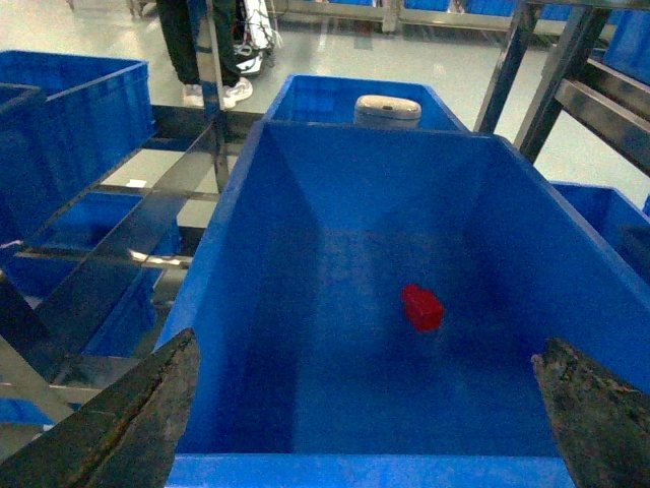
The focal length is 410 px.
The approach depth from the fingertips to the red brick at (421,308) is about 31.1 cm.
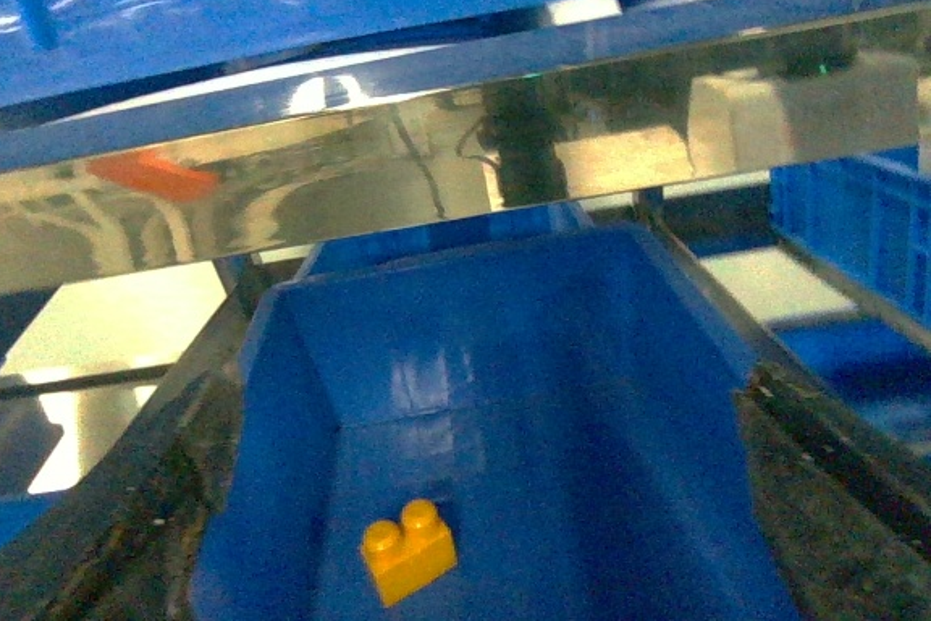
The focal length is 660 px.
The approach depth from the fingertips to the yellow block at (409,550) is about 21.9 cm.
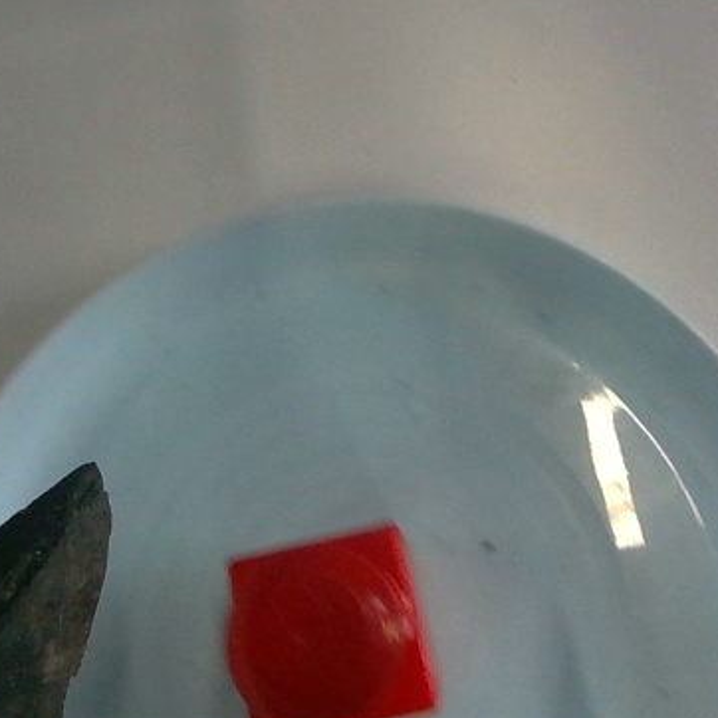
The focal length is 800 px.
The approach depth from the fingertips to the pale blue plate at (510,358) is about 8.0 cm.
